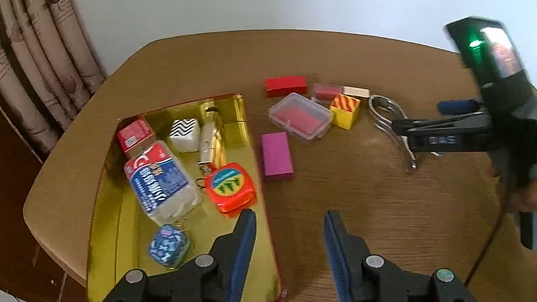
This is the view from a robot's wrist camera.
Query: Someone sharing the camera's viewpoint is told to glance toward the gold tray at x=121, y=234. With 12 o'clock straight ahead, should they glance nearer 3 o'clock or 9 o'clock?
Result: 9 o'clock
Query: If the camera pans left, will the gold tray at x=121, y=234 drift toward the middle of the frame?
Result: yes
Query: If rows were numbered upward starting from the bottom edge, which of the pink block at x=276, y=155 or the red block at x=276, y=86 would be in a lower-numbered row?
Result: the pink block
